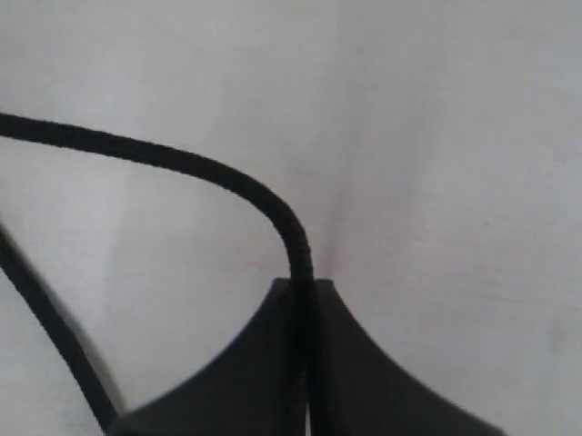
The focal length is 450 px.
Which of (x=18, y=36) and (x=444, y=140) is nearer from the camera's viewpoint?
(x=18, y=36)

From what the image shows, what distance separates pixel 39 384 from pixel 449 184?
0.624 feet

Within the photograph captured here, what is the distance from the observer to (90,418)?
181mm

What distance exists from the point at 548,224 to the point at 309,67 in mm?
135

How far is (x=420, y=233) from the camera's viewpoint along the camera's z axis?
203 millimetres

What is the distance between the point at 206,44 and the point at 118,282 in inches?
4.06

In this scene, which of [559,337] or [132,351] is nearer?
[132,351]

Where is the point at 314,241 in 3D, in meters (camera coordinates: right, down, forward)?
(0.011, 0.018, 0.194)

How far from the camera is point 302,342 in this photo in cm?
11.0

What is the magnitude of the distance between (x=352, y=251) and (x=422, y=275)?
0.035m

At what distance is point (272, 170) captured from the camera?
190 mm

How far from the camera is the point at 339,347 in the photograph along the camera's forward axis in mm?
82

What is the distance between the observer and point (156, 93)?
0.181m

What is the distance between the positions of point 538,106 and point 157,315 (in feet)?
0.639

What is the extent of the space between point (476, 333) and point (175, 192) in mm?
151

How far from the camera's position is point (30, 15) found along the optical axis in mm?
172

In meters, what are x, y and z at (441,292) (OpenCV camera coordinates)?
(0.069, 0.042, 0.206)

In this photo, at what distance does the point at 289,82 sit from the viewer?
0.190 m

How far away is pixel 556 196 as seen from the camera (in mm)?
214

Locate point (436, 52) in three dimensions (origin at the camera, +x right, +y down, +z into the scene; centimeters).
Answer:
(6.5, -6.6, 20.2)

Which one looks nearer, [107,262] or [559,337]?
[107,262]
